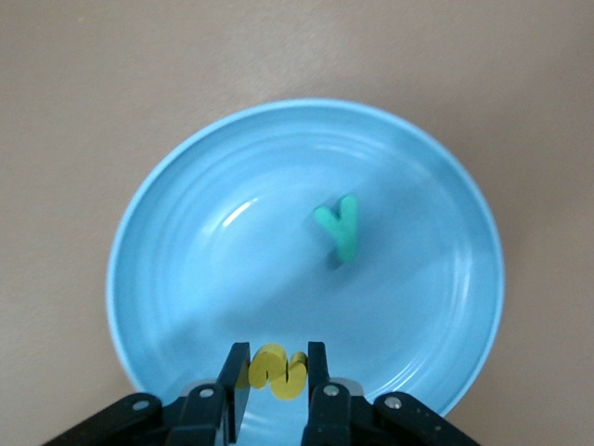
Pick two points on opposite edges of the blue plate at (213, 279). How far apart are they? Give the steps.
Physical size ≈ 18.9 cm
Edge pixels: (112, 245), (502, 262)
Size in the image = √((502 − 112)² + (262 − 245)²) = 390 px
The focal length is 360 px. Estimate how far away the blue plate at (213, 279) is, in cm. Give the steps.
Depth = focal length × physical size / size in the image = 360 × 18.9 / 390 = 17.4 cm
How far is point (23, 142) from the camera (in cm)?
18.1
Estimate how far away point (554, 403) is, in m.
0.23
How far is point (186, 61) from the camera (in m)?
0.18
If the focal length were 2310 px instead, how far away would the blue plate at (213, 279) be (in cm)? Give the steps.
Depth = focal length × physical size / size in the image = 2310 × 18.9 / 390 = 111.9 cm
